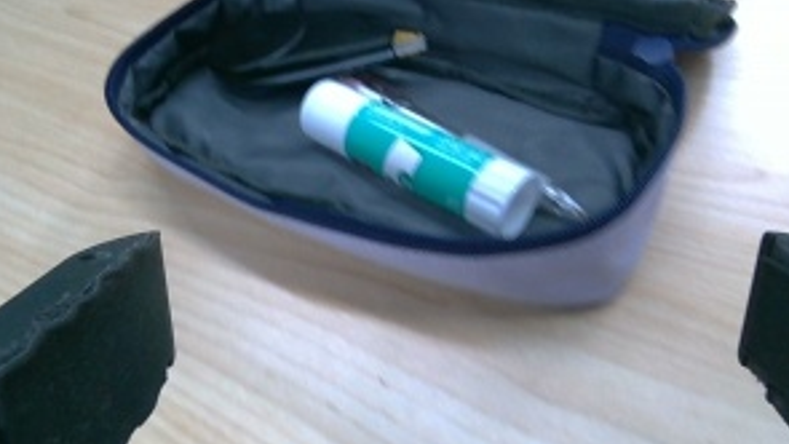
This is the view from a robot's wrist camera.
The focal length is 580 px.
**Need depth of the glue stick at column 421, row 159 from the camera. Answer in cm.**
20.4 centimetres.

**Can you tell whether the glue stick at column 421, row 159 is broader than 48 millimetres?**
No.

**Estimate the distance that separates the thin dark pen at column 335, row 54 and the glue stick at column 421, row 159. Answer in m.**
0.091 metres.

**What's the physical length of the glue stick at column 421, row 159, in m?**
0.099 metres.

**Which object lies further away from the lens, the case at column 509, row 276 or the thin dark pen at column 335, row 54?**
The thin dark pen.

